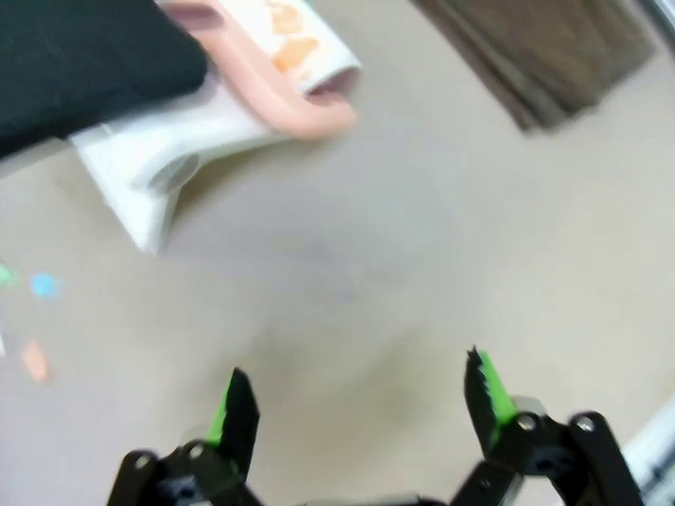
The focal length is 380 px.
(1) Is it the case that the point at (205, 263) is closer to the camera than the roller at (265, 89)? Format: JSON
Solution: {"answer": false}
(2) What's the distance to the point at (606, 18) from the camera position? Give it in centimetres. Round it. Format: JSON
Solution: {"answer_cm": 20}
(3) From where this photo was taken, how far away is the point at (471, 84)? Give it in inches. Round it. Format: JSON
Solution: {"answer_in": 8}
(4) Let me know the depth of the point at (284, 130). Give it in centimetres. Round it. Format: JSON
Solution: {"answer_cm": 14}
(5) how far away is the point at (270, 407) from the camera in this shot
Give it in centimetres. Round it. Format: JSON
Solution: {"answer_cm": 21}
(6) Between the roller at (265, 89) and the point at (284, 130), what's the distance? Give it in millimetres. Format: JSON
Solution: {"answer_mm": 18}
